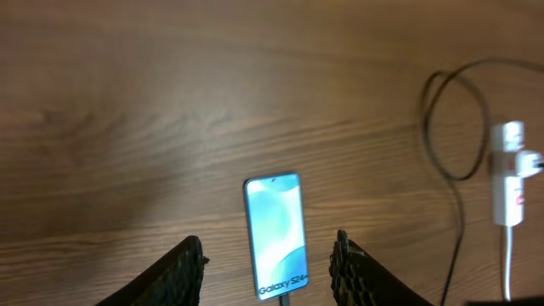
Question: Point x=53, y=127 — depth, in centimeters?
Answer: 26.9

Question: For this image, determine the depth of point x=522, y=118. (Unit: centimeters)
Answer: 60.2

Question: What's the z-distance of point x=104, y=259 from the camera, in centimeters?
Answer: 29.0

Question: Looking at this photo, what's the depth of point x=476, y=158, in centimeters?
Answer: 54.0

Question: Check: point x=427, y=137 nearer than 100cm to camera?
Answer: yes

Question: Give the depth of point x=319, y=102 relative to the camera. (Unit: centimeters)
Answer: 39.2

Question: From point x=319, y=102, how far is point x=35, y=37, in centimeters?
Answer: 32.3

